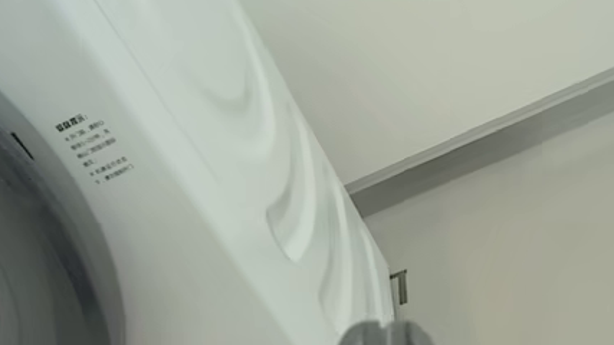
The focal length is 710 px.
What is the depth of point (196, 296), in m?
0.478
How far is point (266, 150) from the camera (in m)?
0.593
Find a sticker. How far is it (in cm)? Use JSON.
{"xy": [86, 134], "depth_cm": 41.4}
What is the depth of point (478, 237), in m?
0.946
